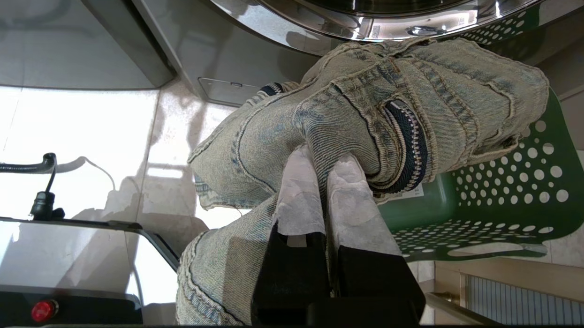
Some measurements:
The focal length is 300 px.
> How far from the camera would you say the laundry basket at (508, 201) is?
55.5 centimetres
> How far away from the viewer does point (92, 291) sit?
45.3 centimetres
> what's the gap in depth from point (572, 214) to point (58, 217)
7.7 centimetres
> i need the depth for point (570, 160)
45.5 centimetres
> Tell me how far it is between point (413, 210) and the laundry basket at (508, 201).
20.6 centimetres
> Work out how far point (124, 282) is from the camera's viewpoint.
45.6 centimetres
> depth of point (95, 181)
71.0 centimetres
